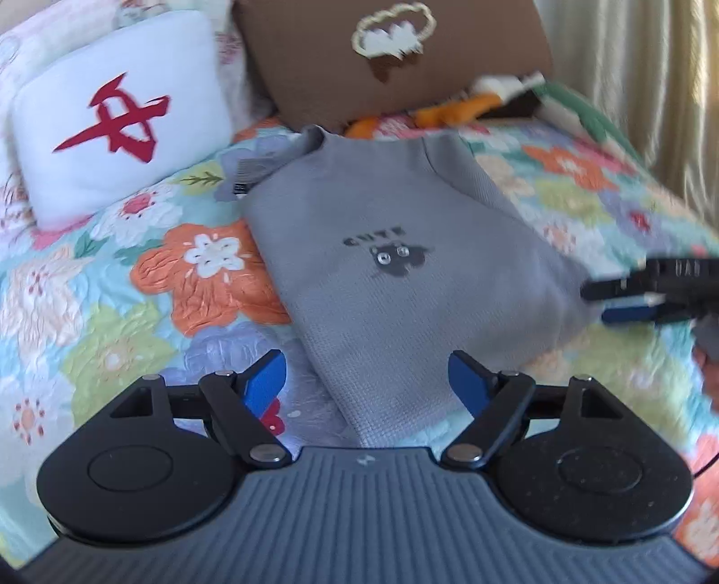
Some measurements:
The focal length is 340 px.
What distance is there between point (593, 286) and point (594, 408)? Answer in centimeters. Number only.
18.8
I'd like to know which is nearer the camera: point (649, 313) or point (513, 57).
point (649, 313)
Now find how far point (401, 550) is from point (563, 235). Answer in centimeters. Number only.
40.7
